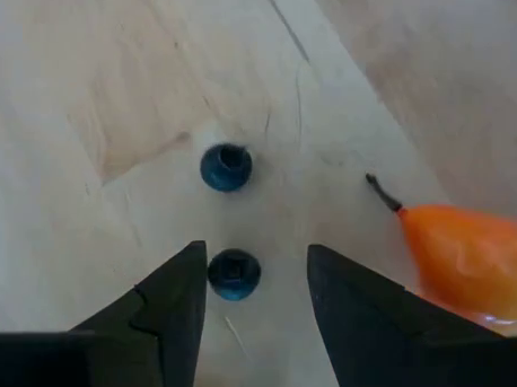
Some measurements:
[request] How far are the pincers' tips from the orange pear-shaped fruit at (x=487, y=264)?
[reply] 5.7 centimeters
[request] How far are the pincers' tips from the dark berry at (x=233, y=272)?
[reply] 0.9 centimeters
